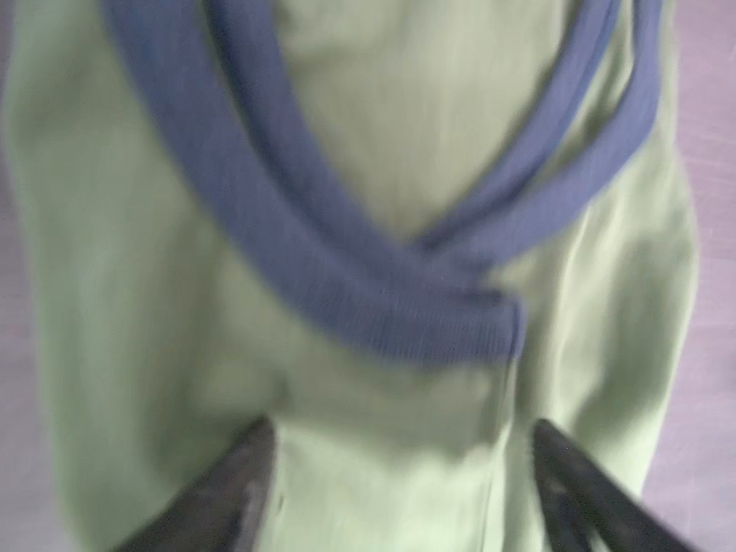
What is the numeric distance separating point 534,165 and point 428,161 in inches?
1.56

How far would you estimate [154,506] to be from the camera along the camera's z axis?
0.311 ft

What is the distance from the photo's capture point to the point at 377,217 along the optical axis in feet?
0.331

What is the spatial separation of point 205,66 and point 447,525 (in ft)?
0.542

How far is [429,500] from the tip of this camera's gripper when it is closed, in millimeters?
38

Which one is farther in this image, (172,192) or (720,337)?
(720,337)

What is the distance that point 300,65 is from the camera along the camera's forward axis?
89mm

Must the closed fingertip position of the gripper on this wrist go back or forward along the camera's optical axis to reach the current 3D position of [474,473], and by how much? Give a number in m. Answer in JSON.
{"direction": "forward", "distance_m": 0.021}

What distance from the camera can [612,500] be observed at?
0.061 m

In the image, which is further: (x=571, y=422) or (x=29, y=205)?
(x=571, y=422)

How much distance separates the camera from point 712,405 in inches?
6.04

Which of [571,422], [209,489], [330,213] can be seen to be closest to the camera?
[209,489]

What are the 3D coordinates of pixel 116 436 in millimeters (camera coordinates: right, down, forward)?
(-67, 40, 91)

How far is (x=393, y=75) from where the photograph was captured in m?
0.092

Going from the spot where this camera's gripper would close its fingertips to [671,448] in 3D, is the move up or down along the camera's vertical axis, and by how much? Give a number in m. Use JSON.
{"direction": "down", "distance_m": 0.036}

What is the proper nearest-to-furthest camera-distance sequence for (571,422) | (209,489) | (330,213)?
(209,489) < (330,213) < (571,422)

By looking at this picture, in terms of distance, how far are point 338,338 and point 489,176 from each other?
7.3cm

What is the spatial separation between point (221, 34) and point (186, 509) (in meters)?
0.106

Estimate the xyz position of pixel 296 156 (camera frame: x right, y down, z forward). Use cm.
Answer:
(-2.1, -3.3, 9.3)

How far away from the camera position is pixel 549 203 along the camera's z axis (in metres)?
0.107

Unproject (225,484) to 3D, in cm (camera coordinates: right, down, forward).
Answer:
(-3.2, 4.5, 7.6)

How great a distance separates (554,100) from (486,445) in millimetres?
120

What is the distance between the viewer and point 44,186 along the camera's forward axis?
3.24 inches

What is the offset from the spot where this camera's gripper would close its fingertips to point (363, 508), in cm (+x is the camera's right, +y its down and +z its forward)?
(-0.9, 2.7, 1.4)

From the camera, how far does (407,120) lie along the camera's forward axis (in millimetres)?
96

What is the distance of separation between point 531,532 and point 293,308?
131mm
